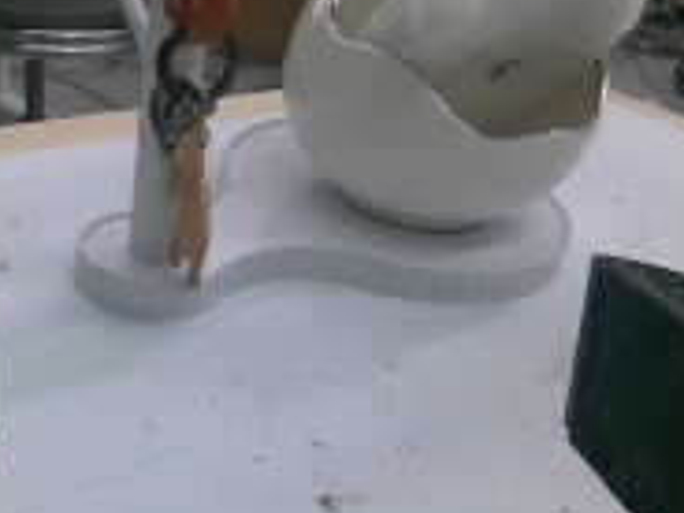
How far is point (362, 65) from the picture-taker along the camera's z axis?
31.7 cm

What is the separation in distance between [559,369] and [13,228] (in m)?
0.222

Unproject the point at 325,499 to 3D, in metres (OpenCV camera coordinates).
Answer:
(-0.005, 0.070, 0.230)

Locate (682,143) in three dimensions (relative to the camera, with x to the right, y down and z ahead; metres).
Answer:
(0.234, -0.078, 0.617)

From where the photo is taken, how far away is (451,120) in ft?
1.024

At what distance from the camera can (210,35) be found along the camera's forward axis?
0.253 metres

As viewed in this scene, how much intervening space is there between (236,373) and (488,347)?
10.4 cm

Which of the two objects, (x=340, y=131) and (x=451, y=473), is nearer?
(x=451, y=473)

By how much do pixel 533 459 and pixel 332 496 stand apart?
73 millimetres

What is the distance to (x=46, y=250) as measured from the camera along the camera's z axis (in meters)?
0.309

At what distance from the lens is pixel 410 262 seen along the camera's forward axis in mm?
337

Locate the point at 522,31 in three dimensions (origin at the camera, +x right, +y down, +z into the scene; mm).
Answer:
(65, -83, 319)

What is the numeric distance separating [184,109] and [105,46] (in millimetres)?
881

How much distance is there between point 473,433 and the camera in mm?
273

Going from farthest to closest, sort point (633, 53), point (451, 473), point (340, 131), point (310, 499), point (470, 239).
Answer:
point (633, 53)
point (470, 239)
point (340, 131)
point (451, 473)
point (310, 499)

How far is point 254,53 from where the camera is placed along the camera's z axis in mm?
2615

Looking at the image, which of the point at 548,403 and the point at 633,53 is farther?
the point at 633,53

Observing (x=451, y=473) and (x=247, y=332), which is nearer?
(x=451, y=473)

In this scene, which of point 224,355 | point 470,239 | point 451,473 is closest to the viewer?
point 451,473

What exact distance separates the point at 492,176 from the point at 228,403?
0.144m

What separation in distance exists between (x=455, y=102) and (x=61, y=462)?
0.727 ft

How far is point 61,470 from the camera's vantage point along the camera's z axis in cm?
21.4

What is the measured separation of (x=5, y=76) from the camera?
193.4cm
